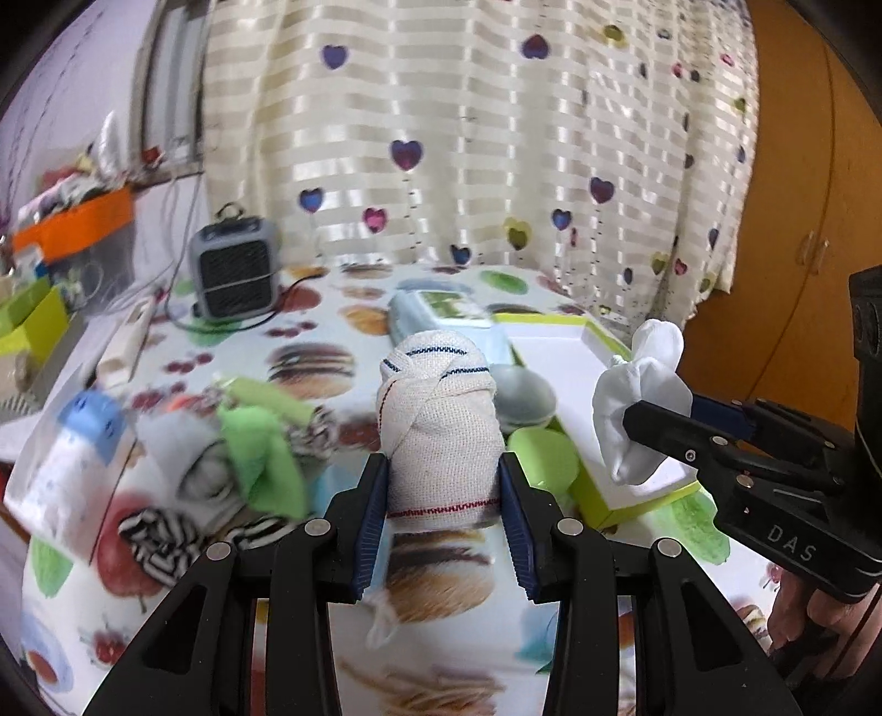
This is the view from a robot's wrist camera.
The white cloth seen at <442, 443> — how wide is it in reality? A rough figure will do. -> roughly 41mm
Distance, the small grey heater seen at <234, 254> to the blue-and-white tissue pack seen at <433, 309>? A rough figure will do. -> roughly 250mm
